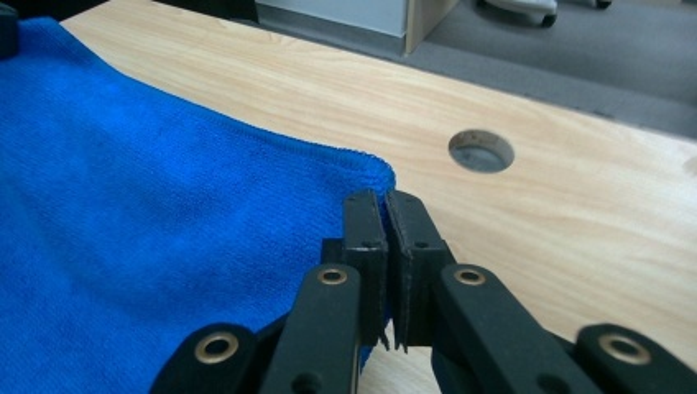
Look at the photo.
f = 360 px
**Question:** Compute the depth of the cloth seen at 150,222 in camera coordinates. Measure in inches. Round it. Digits only.
**Answer:** 8

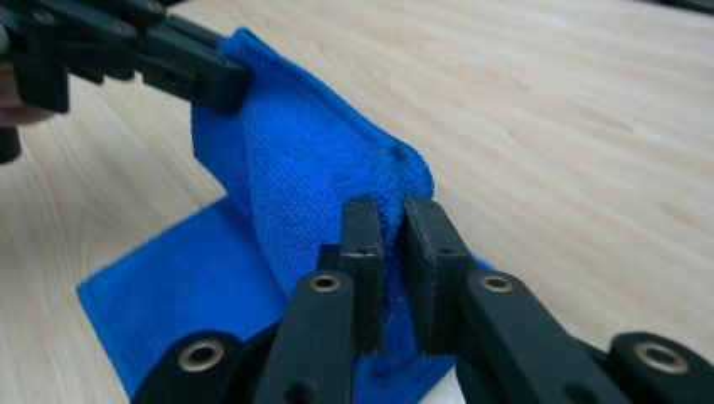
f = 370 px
**Question:** Compute the depth of the cloth seen at 295,169 in camera coordinates. Measure in inches. Round it. Digits only.
**Answer:** 5

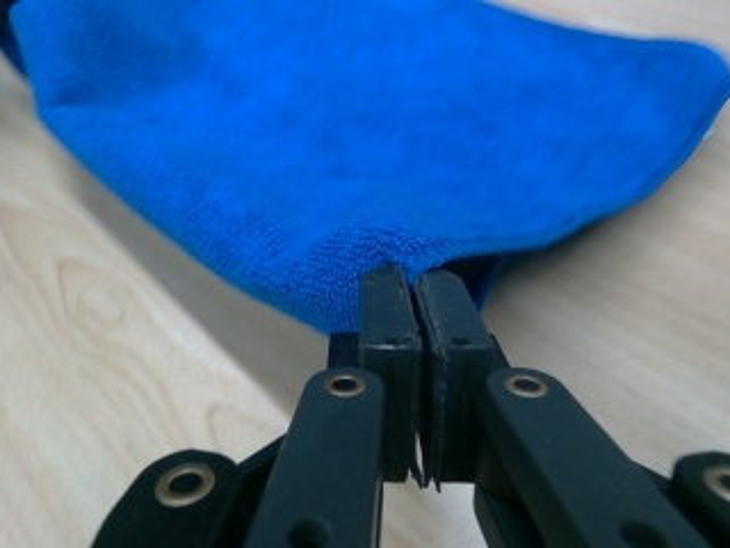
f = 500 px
**Question:** Compute the depth of the cloth seen at 338,126 in camera coordinates. Measure in inches. Round it. Digits only.
**Answer:** 9

